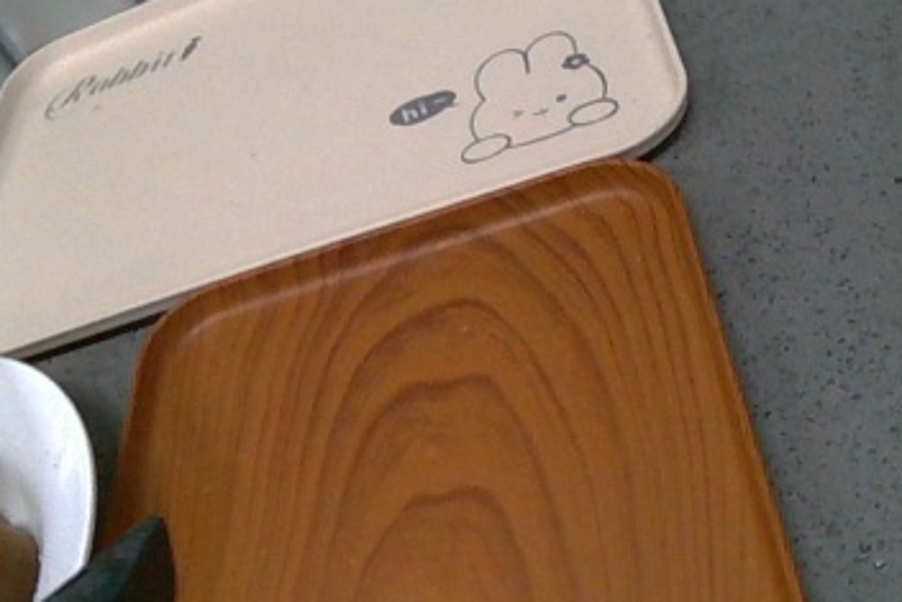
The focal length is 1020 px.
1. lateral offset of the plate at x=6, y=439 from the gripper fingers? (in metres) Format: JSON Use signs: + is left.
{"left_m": 0.183}
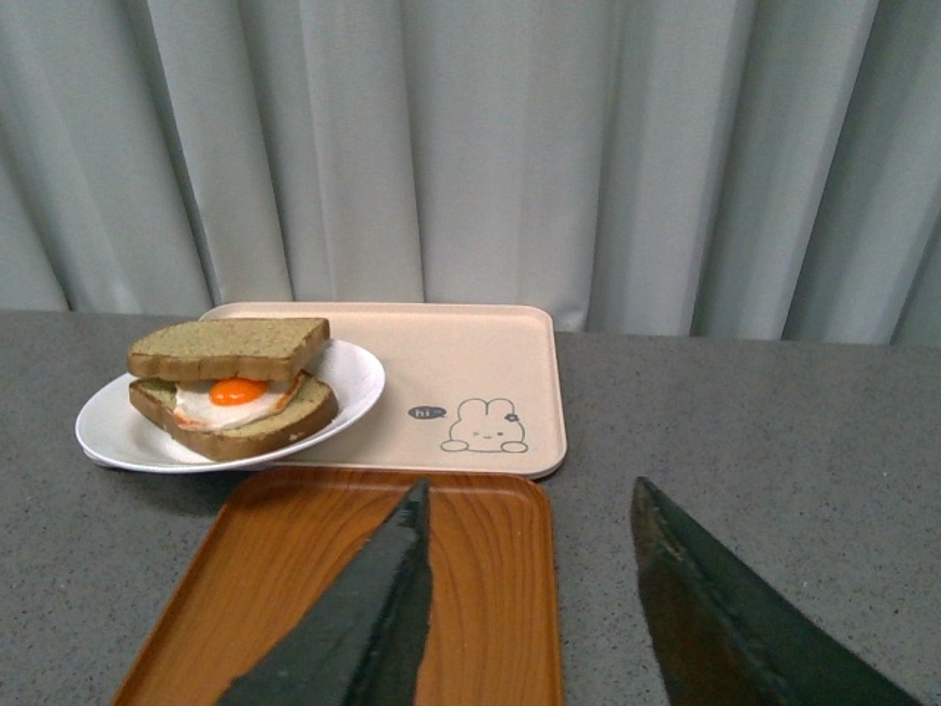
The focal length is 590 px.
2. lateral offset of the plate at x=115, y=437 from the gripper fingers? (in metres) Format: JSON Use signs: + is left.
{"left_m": 0.284}
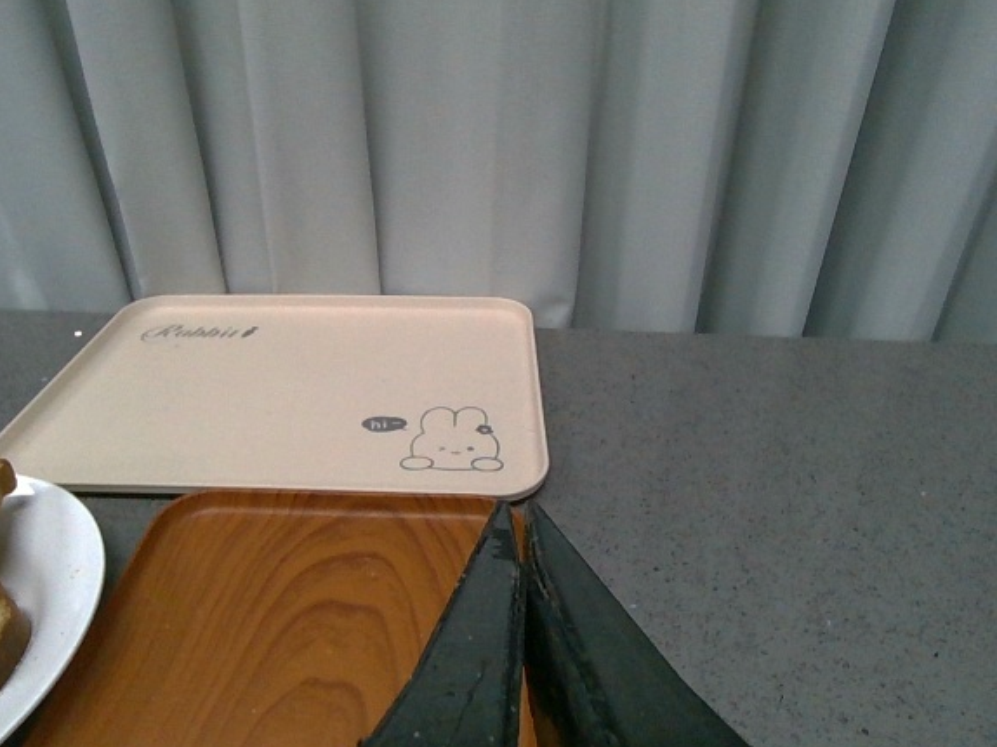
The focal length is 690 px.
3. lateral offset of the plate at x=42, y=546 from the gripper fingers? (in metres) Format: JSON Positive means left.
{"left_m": 0.226}
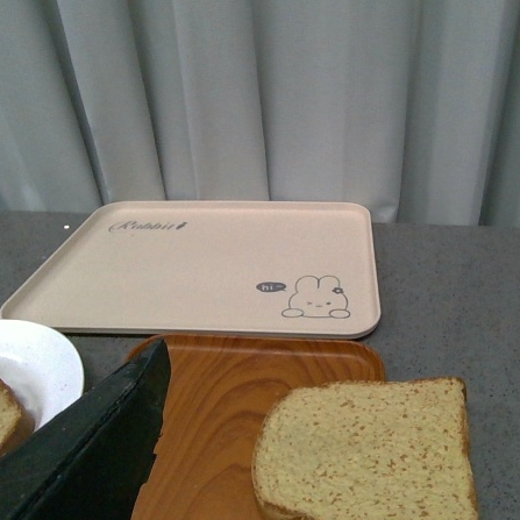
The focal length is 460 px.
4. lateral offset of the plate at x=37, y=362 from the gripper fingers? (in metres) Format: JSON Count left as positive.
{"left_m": 0.238}
